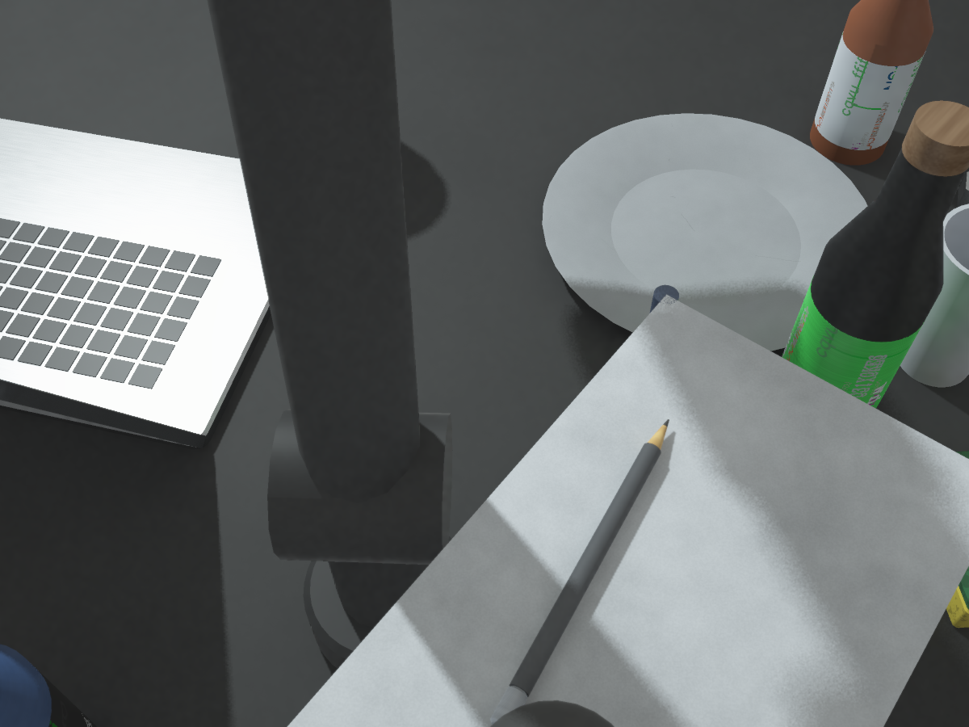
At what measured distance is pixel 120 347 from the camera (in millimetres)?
635

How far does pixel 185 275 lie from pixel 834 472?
1.470 ft

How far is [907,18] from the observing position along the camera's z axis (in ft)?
2.167

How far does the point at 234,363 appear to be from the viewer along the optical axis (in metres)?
0.629

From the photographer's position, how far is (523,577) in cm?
37.9

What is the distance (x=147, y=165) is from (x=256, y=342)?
188 mm

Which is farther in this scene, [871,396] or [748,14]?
[748,14]

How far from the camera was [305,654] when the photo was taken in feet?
1.735

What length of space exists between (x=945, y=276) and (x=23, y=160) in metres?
0.638

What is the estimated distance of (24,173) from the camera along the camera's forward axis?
733 millimetres

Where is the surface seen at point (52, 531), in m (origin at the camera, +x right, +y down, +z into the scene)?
(-0.248, 0.097, 0.572)

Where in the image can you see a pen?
(580, 578)

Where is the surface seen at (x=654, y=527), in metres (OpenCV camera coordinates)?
(0.067, 0.064, 0.391)

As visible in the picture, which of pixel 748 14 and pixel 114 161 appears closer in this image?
pixel 114 161

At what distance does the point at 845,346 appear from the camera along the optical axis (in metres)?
0.516

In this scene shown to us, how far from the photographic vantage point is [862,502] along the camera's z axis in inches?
15.63

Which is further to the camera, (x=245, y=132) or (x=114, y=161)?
(x=114, y=161)

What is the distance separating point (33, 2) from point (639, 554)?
0.781m
